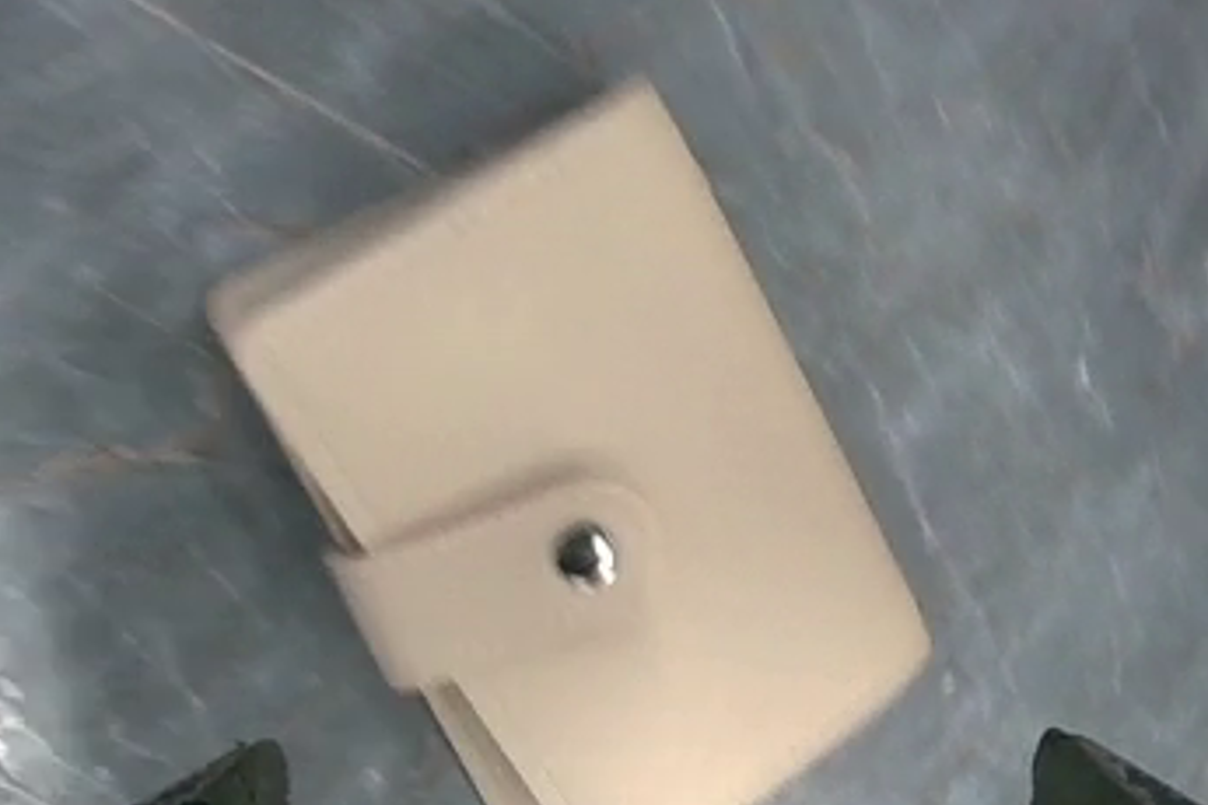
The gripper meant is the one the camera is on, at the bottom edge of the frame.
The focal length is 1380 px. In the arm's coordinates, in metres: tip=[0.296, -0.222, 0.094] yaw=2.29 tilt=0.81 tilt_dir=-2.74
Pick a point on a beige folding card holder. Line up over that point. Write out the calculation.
Beige folding card holder: pixel (526, 379)
Spot straight below the gripper: (531, 692)
Gap right in the picture ≈ -0.001 m
Gap up in the picture ≈ 0.046 m
Picture right, in the arm's axes = (cos(yaw), sin(yaw)) = (cos(2.29), sin(2.29)) = (-0.659, 0.752)
Picture up, in the arm's axes = (-sin(yaw), cos(yaw)) = (-0.752, -0.659)
Move = gap right × picture right + gap up × picture up = -0.001 × (-0.659, 0.752) + 0.046 × (-0.752, -0.659) = (-0.034, -0.031) m
New position = tip + move = (0.296, -0.222) + (-0.034, -0.031) = (0.262, -0.253) m
Length of the move = √((-0.034)² + (-0.031)²) = 0.046 m
Lined up before the move (within 0.02 m)? 0.046 ≥ 0.02, so no
